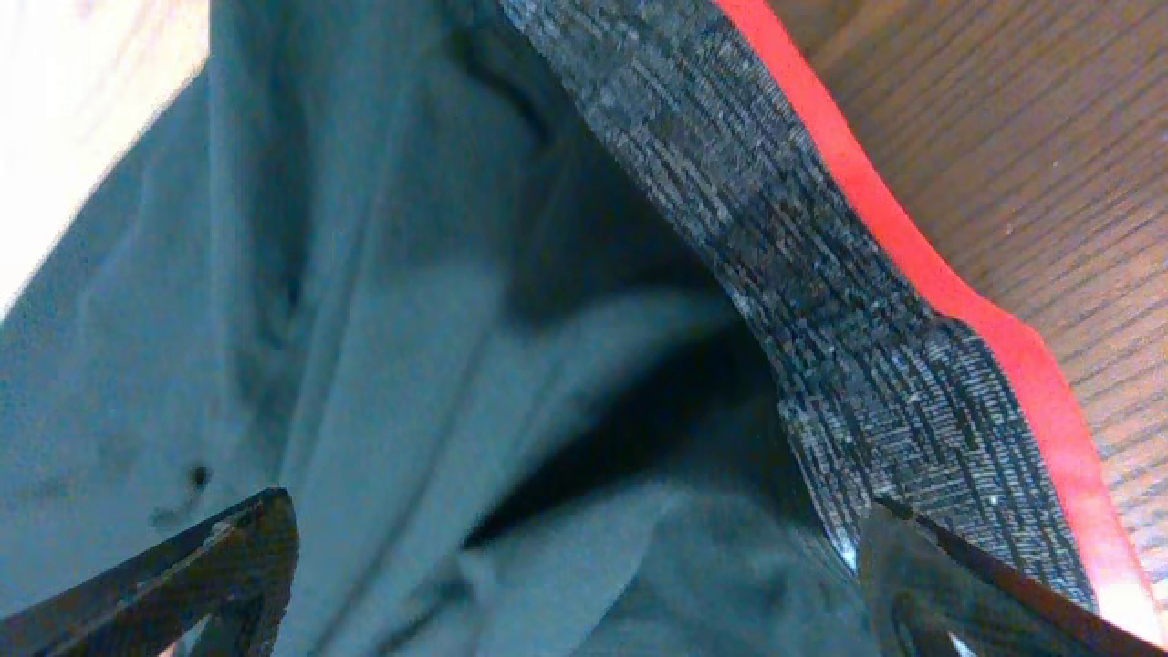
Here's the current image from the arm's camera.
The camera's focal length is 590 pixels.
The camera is 16.2 centimeters above the table.
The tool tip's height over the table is 7.9 centimeters.
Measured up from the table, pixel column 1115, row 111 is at 0.0 centimeters.
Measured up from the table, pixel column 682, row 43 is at 1.9 centimeters.
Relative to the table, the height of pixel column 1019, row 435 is 3.2 centimeters.
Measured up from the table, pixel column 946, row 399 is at 2.7 centimeters.
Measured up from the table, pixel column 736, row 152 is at 1.7 centimeters.
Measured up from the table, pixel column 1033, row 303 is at 0.0 centimeters.
